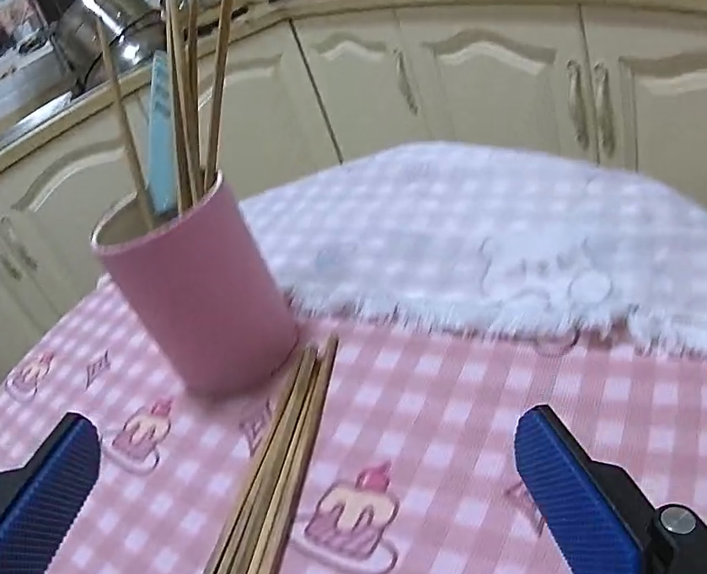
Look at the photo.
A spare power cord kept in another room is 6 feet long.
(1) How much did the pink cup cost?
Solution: Can't tell from the photo.
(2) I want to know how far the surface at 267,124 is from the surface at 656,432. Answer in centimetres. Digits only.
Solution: 124.9
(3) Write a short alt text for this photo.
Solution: A pink cup holding thin sticks stands on a checked tablecloth in a kitchen, with more sticks lying beside it.
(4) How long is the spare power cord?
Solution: The spare power cord is 6 feet long.
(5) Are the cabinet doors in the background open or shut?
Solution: The cabinet doors are shut.
